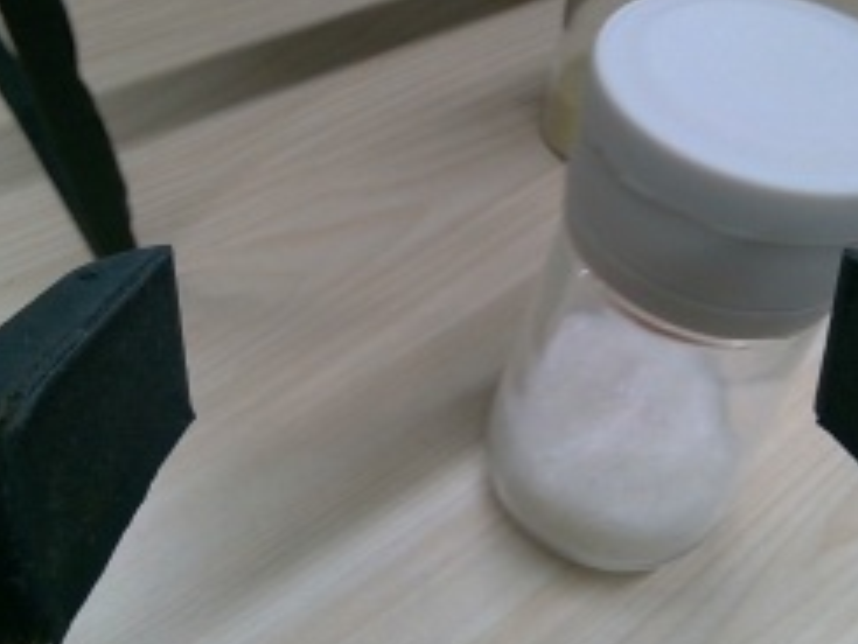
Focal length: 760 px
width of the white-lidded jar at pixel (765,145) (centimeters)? 5.2 centimeters
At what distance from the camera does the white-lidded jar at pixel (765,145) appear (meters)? 0.111 meters
